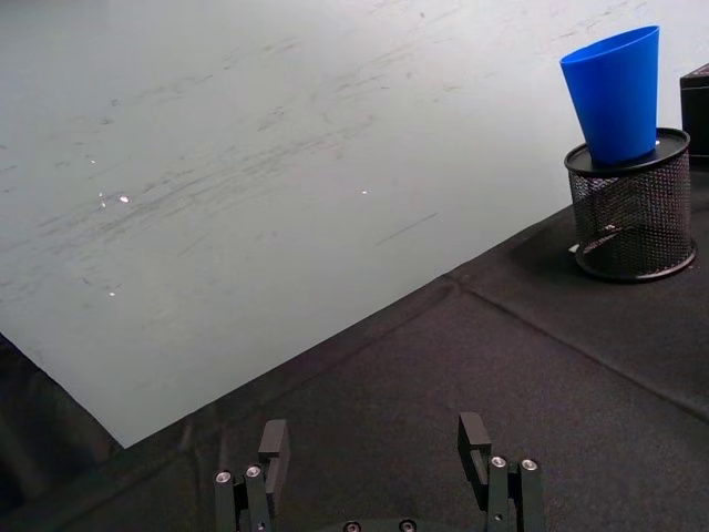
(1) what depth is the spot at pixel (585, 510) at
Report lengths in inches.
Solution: 8.5 inches
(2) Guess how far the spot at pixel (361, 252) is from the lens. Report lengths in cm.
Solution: 72.2 centimetres
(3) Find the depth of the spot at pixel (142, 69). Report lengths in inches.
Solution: 21.7 inches
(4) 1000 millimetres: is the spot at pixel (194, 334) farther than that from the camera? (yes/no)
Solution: no
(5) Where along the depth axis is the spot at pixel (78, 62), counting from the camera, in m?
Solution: 0.529 metres
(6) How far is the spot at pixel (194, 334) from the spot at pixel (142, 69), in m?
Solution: 0.380 metres
